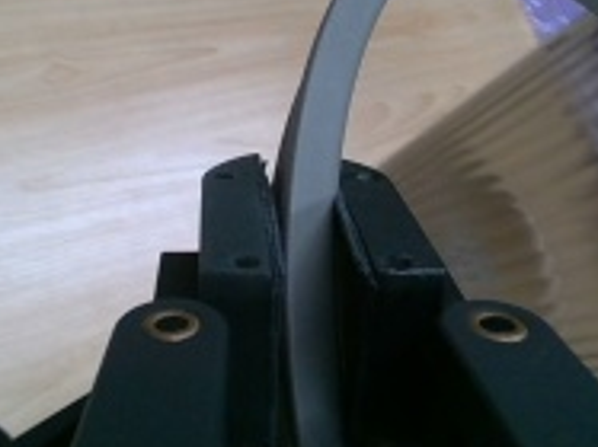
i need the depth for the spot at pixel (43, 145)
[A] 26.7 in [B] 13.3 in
B
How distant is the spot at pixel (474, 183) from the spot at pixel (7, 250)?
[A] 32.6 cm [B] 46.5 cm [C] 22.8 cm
C
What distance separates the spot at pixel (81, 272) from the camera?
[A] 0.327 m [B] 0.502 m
A
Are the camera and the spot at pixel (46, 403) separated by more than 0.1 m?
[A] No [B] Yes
B
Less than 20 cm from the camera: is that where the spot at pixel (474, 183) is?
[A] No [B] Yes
A
